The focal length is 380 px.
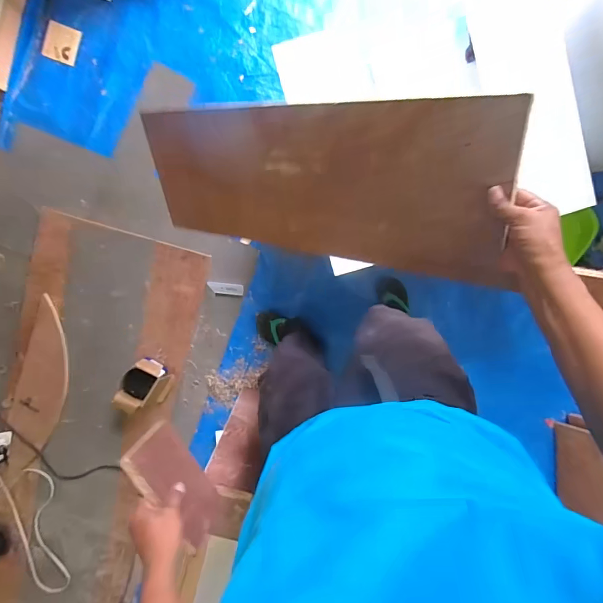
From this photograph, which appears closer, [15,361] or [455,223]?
[455,223]

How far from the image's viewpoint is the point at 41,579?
1544mm

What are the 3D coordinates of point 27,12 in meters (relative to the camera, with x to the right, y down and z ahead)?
(-0.852, -0.898, 1.174)

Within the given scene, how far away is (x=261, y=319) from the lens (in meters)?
1.402

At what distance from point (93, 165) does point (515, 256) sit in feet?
4.474

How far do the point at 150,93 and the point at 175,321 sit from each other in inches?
30.44

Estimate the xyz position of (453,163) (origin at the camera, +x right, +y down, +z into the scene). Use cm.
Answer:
(20.3, -18.4, 50.3)

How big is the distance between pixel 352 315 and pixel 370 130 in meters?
0.796

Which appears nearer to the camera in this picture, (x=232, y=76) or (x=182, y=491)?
(x=182, y=491)

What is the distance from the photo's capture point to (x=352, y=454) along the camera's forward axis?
351 mm

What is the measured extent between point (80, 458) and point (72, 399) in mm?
249

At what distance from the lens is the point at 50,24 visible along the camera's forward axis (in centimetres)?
122.4

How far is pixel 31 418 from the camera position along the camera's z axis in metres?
1.411

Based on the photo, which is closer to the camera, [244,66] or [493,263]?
[493,263]

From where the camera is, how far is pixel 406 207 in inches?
22.38

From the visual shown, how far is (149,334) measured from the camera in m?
1.377

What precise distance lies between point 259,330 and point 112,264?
1.830ft

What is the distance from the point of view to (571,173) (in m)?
0.956

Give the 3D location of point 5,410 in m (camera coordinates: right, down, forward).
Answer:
(-1.084, 0.397, 1.381)

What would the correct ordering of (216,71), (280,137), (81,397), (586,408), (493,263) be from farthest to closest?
(81,397) > (216,71) > (280,137) > (493,263) > (586,408)

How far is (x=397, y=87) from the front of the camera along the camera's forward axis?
2.829ft

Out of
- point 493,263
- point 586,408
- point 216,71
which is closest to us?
point 586,408

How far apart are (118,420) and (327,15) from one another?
1637 mm
